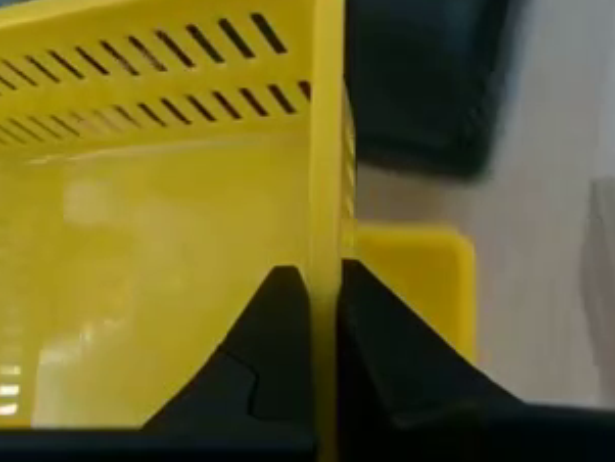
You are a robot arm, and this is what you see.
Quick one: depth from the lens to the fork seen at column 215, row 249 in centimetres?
This image doesn't seem to have a fork in it.
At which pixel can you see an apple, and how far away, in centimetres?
This photo doesn't show any apple.
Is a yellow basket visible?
Yes
